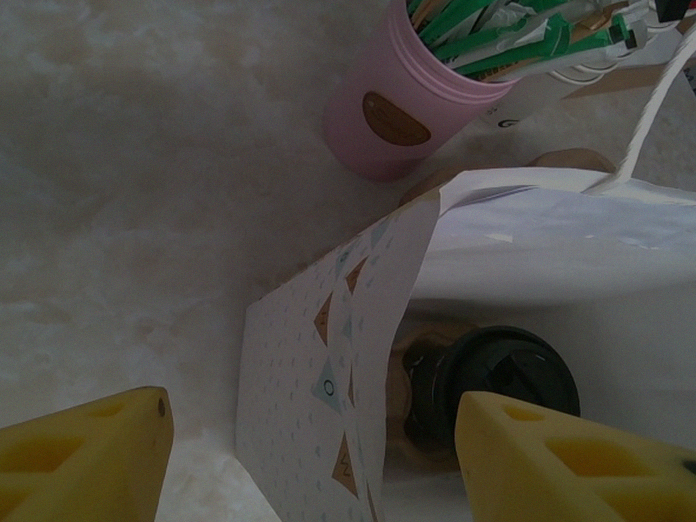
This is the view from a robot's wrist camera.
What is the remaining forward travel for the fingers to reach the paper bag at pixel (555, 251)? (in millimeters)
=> 116
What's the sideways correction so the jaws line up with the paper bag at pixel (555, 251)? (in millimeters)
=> right: 108
